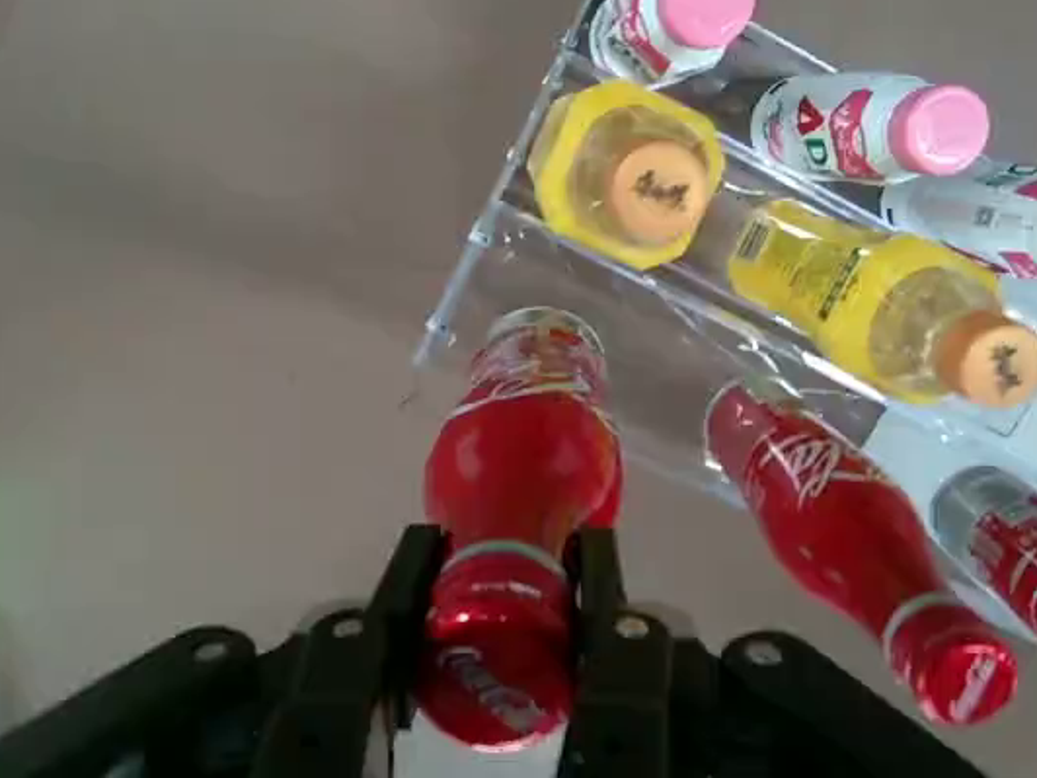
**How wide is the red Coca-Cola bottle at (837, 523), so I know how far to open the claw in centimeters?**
About 4.3 centimeters.

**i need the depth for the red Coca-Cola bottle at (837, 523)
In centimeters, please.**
About 25.0 centimeters.

